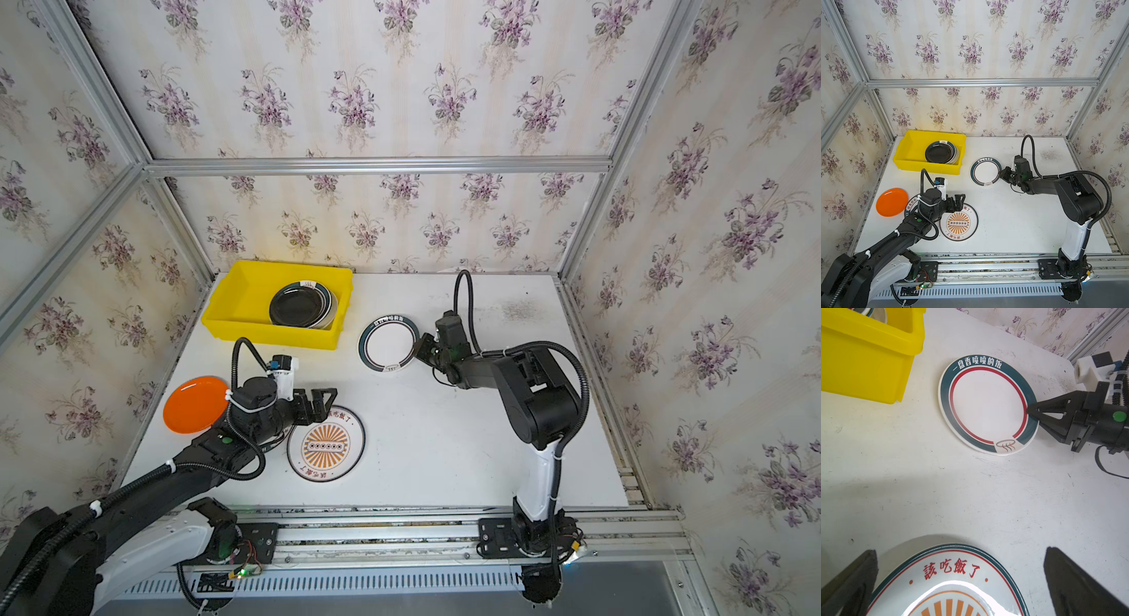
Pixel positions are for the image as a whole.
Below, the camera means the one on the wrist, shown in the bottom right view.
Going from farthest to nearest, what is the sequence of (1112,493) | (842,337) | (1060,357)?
(1060,357) > (1112,493) > (842,337)

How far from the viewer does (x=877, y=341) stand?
139mm

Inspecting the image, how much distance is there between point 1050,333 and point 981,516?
2.239ft

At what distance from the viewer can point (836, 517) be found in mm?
150

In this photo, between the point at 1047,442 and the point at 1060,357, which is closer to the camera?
the point at 1047,442

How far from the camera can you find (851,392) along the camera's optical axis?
0.624ft

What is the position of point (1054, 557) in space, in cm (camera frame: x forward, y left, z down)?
(9.1, -3.9, 4.5)

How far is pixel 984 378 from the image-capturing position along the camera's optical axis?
334 millimetres

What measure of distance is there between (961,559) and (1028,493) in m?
0.154

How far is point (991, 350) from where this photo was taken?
0.425 meters

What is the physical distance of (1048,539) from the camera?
0.893 ft

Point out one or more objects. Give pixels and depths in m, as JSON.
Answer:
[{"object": "orange-sunburst plate", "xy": [951, 577], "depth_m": 0.178}]

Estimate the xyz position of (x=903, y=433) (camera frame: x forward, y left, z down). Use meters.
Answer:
(0.217, 0.094, -0.034)

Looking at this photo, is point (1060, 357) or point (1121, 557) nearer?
point (1121, 557)

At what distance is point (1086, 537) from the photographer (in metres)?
0.319

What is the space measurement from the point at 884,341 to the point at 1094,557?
0.406 meters

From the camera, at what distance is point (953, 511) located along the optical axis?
8.30 inches

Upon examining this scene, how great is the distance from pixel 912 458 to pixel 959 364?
19.5cm
